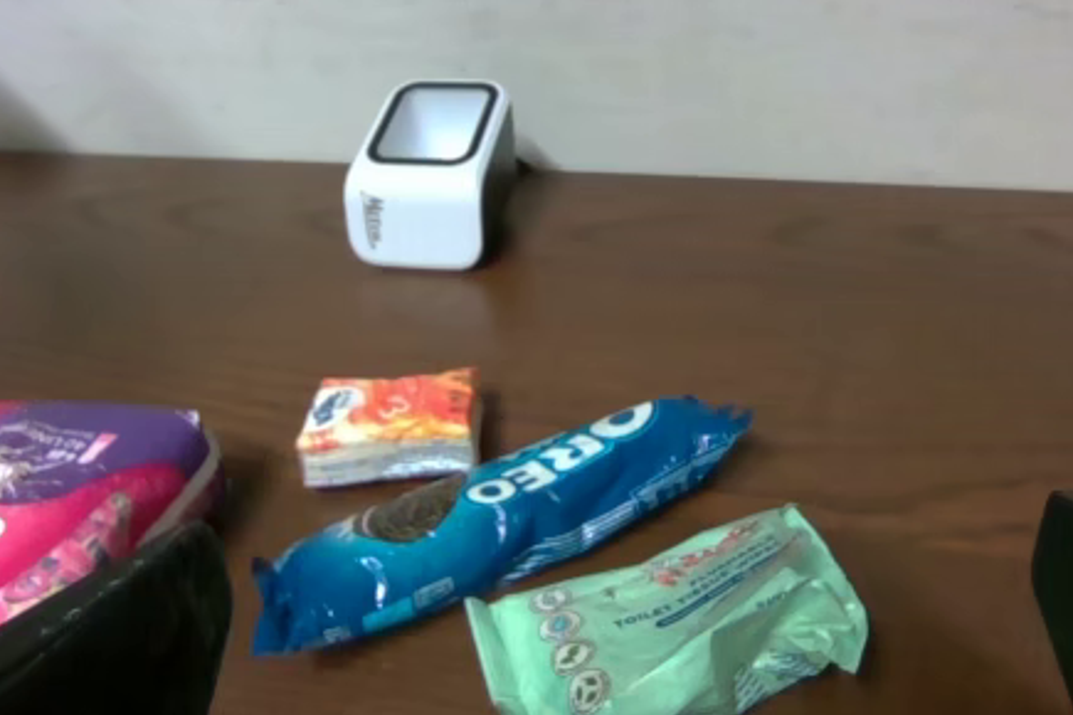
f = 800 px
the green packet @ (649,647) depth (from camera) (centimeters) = 23.5
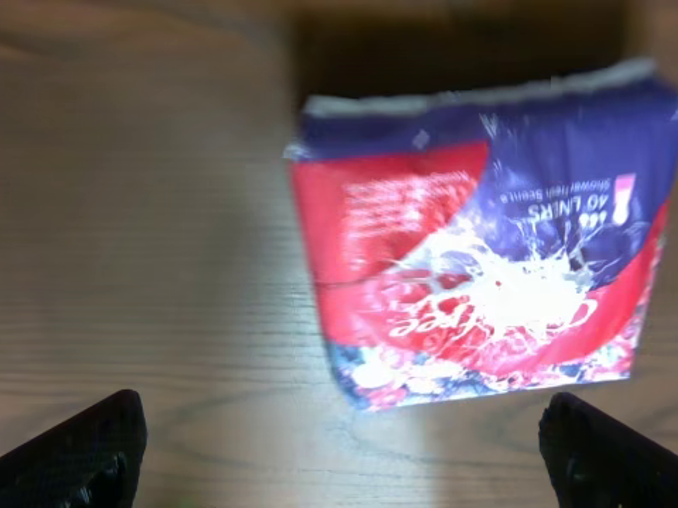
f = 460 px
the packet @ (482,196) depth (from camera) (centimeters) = 14.8
